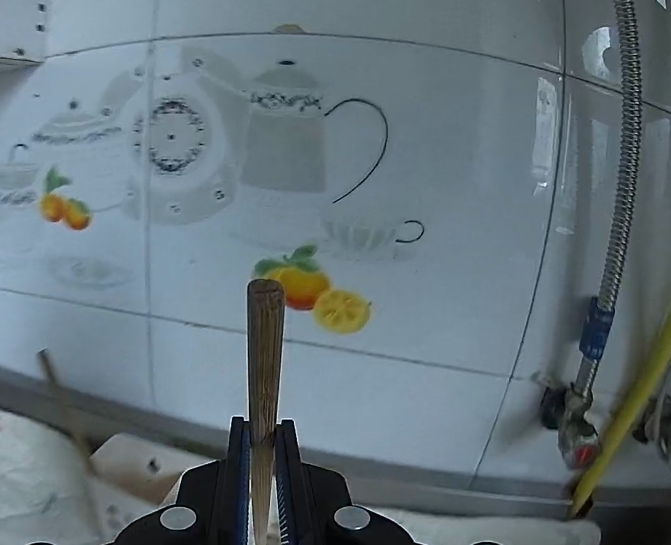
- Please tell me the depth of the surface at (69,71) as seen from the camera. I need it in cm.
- 33.0 centimetres
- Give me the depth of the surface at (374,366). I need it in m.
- 0.372 metres
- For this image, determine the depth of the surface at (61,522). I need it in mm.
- 352 millimetres
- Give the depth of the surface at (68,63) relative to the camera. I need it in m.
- 0.328 metres
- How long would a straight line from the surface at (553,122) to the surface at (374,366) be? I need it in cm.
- 24.8 centimetres
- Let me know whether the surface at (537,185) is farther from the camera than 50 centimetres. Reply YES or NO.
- NO
